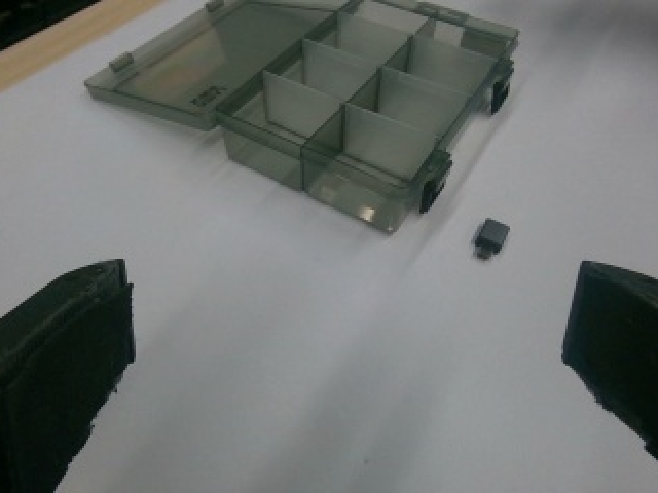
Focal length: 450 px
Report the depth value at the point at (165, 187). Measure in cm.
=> 29.1 centimetres, roughly.
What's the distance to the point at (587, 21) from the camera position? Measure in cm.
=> It's about 42.8 centimetres away.
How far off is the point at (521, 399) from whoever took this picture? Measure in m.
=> The point at (521, 399) sits about 0.215 metres away.
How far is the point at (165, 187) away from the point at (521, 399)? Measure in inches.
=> Best guess: 9.5 inches.
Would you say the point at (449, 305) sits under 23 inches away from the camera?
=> Yep
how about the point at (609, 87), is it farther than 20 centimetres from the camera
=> Yep
